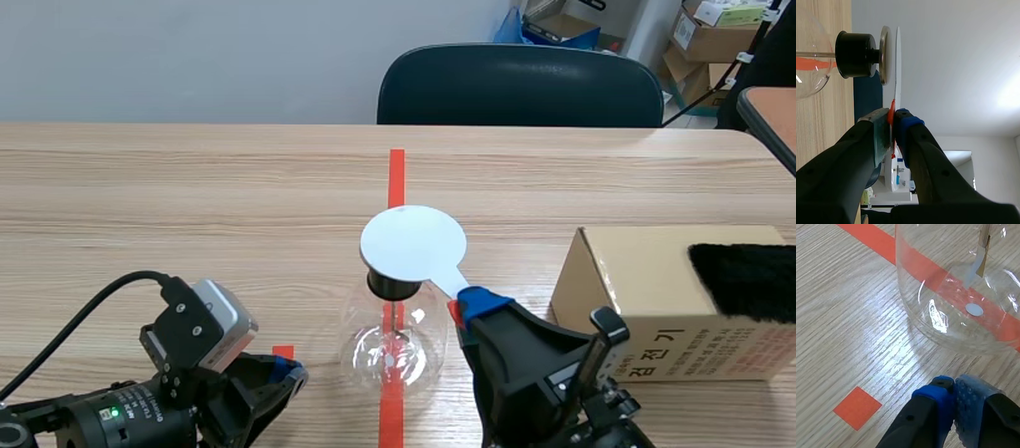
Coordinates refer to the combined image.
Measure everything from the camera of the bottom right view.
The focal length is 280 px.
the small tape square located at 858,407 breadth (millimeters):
20
